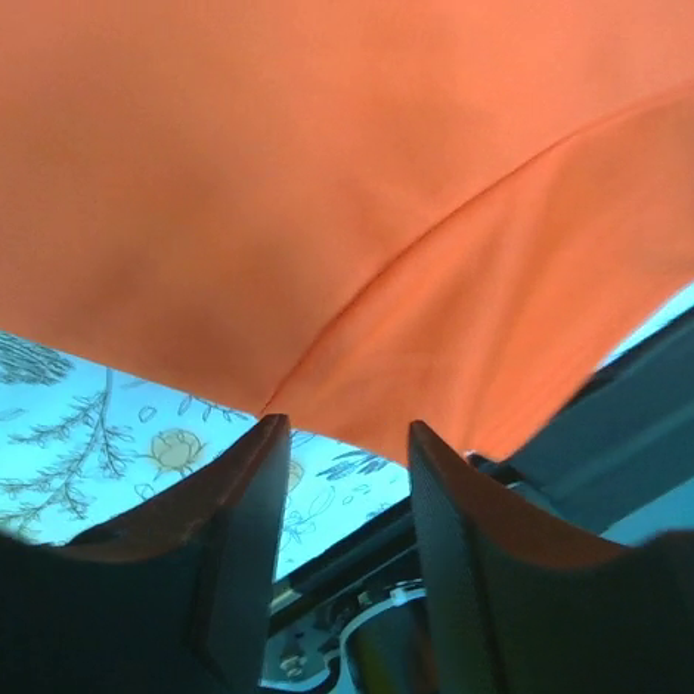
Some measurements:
* **TCP to the orange cloth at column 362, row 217 along tool axis:** 4.4cm
* **the orange cloth left/right from fingers:** right by 0.5cm
